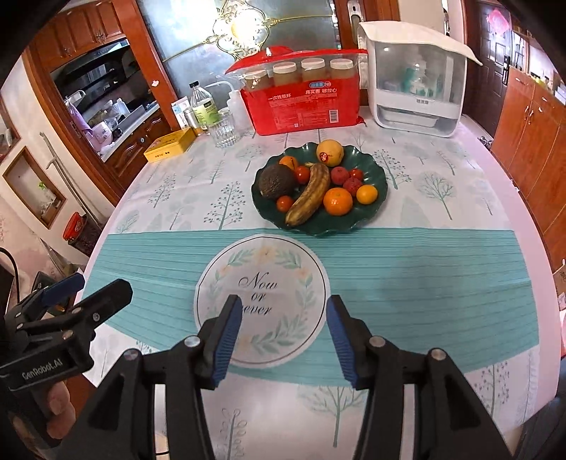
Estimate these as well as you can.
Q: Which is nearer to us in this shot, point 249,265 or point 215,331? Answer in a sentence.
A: Point 215,331 is the nearer one.
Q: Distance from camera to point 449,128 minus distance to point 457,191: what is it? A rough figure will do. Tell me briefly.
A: 3 inches more distance.
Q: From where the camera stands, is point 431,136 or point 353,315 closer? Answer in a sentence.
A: Point 353,315 sits closer.
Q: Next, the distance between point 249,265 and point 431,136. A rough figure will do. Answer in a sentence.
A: I get 22 inches.
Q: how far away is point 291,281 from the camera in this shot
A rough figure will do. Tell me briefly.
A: 12 inches or so.
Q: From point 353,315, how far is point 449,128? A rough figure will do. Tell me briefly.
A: Somewhere around 22 inches.
